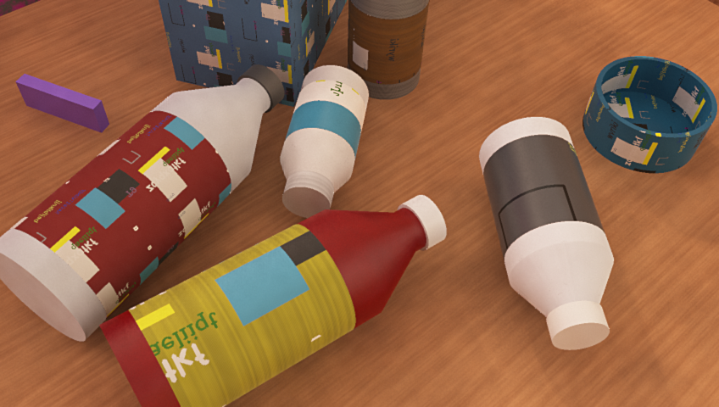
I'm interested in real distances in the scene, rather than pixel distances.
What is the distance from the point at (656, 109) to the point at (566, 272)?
~8.2 in
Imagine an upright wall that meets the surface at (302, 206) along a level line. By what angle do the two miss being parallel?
~0 deg
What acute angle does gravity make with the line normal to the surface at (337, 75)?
~7 deg
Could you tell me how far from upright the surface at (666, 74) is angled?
~0 deg
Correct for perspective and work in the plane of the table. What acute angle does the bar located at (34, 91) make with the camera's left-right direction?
~23 deg
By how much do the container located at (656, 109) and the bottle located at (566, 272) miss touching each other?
~1.6 in
